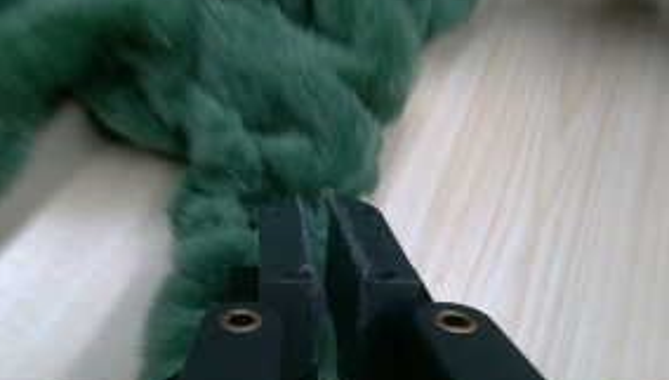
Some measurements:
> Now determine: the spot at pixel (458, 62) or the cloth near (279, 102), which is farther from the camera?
The spot at pixel (458, 62), it's more distant.
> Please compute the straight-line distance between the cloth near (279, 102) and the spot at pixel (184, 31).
They're about 4 cm apart.
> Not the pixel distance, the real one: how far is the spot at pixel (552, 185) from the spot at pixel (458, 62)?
Close to 6 cm.
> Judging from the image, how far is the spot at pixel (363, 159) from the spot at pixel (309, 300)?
Best guess: 7 cm.
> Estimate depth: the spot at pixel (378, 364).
Maybe 8 cm.
